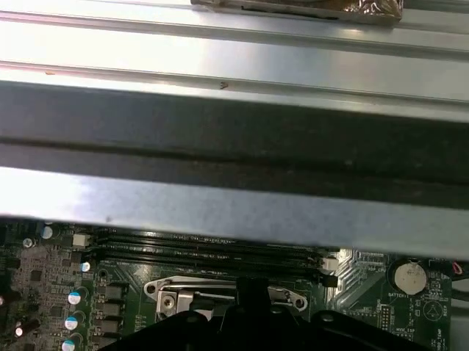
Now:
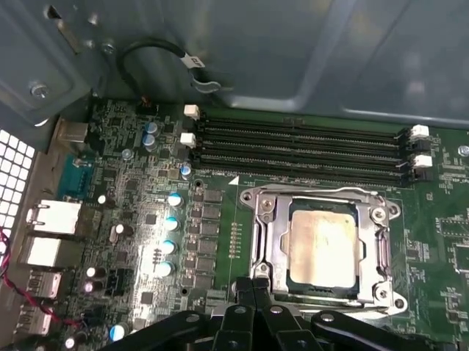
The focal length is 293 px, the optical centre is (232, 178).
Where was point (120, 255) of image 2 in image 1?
[28, 347]
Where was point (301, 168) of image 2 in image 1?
[207, 261]
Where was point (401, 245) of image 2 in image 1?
hidden
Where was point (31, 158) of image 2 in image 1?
out of view
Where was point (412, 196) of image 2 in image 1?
[322, 287]
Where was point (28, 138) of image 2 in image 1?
out of view
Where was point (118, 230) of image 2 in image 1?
[18, 333]
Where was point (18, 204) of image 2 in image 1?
out of view
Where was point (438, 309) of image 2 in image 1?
out of view
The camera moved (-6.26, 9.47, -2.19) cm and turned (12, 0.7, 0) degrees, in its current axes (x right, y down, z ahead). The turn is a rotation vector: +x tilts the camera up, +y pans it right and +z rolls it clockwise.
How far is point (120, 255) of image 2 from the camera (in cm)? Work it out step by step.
In image 1: (28, 347)
Lens distortion: small
Corrected for the turn = (28, 347) rotated by (-12, -0.7, 0) degrees = (-12, 444)
Shift in y = 444 - 255 = 189 px
Pixels from centre = 444 - 178 = 266 px
Depth = (focal length * move down - pixels from centre * move ahead) / shift = (293 * 9.47 - 266 * (-2.19)) / 189 = (2774.71 - (-582.54)) / 189 = 3357.25 / 189 = 17.8 cm
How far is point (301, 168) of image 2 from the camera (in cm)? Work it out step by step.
In image 1: (207, 261)
Lens distortion: small
Corrected for the turn = (207, 261) rotated by (-12, -0.7, 0) degrees = (201, 333)
Shift in y = 333 - 168 = 165 px
Pixels from centre = 333 - 178 = 155 px
Depth = (focal length * move down - pixels from centre * move ahead) / shift = (293 * 9.47 - 155 * (-2.19)) / 165 = (2774.71 - (-339.45)) / 165 = 3114.16 / 165 = 18.9 cm
